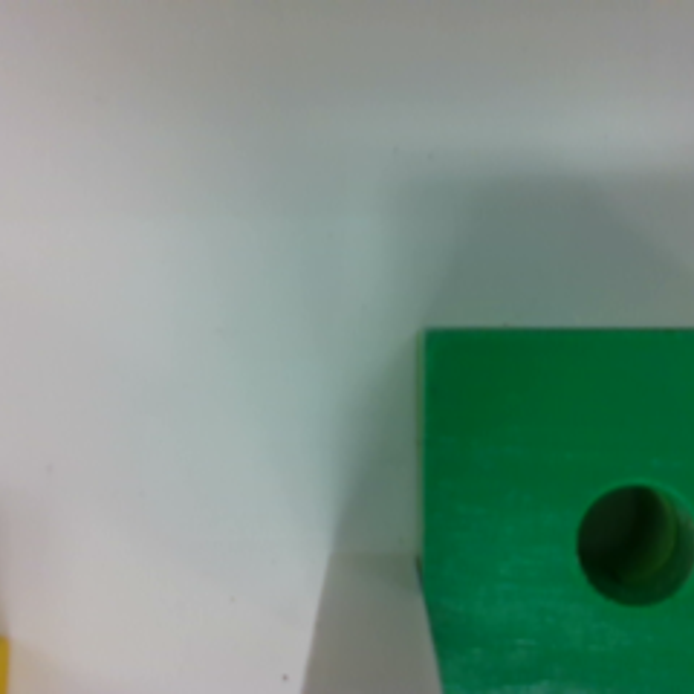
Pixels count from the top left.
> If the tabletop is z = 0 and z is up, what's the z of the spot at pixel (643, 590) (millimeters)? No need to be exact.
23 millimeters.
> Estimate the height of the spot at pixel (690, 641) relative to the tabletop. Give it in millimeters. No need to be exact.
28 millimeters.
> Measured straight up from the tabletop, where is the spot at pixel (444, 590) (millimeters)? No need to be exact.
27 millimeters.
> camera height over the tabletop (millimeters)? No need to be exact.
148 millimeters.
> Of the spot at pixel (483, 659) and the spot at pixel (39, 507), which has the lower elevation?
The spot at pixel (39, 507).
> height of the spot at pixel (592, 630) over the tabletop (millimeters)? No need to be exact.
28 millimeters.
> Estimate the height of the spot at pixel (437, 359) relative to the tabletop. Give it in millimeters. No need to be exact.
27 millimeters.
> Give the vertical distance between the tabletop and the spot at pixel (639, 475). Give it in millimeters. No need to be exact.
28 millimeters.
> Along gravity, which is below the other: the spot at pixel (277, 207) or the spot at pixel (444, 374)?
The spot at pixel (277, 207).
